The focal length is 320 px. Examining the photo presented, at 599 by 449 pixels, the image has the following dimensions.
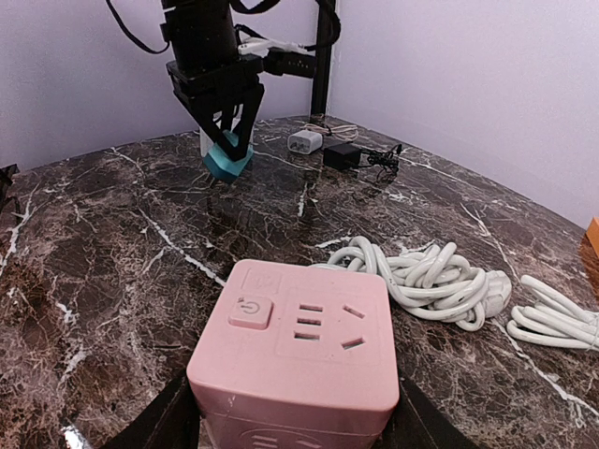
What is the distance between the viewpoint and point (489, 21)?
0.415m

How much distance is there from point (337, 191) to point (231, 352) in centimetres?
32.5

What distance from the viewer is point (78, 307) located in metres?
0.198

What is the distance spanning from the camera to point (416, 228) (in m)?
0.328

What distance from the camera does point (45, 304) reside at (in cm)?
19.3

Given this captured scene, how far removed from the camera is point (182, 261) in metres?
0.257

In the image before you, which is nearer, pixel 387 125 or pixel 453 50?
pixel 453 50

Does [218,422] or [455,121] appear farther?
[455,121]

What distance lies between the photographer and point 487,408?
0.495ft

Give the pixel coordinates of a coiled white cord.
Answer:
(430, 281)

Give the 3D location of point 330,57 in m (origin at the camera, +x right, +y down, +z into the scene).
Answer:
(0.103, -0.433, 0.747)

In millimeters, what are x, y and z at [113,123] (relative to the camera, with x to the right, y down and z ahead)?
(-331, -190, 518)

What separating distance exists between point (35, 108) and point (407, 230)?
2.000ft

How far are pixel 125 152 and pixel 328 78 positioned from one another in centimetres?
54.5

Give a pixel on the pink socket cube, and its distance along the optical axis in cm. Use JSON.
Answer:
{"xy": [299, 351], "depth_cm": 8.7}

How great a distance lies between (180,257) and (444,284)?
0.208m

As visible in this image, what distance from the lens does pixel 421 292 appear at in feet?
0.654

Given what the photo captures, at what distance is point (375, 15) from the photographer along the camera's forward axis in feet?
1.979

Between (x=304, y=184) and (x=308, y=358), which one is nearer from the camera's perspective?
(x=308, y=358)
